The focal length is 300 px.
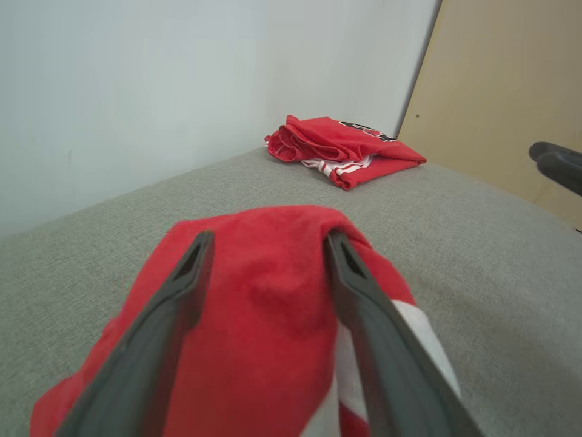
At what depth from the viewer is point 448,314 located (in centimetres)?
25.2

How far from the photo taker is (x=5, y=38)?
0.892 ft

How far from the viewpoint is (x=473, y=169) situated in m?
1.084

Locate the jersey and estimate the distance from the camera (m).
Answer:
(344, 145), 0.435 m

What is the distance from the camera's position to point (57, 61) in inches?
12.58

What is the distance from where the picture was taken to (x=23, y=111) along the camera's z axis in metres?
0.311

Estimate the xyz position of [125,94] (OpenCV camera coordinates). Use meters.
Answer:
(-0.238, -0.179, 0.400)

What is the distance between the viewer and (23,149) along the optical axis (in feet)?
1.074

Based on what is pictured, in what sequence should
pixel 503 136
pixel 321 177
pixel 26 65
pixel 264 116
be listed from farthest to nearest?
pixel 503 136 → pixel 264 116 → pixel 321 177 → pixel 26 65

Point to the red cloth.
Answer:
(259,328)

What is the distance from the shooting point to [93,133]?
388 mm

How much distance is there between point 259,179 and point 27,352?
0.316 metres

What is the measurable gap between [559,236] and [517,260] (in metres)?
0.102

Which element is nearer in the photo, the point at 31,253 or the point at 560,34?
the point at 31,253

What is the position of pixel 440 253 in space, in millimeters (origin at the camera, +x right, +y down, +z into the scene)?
(157, 36, 328)

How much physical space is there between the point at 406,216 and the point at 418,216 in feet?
0.058

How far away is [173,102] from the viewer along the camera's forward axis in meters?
0.465

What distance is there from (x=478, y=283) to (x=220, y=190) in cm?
29.7

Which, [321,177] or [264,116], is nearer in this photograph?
[321,177]
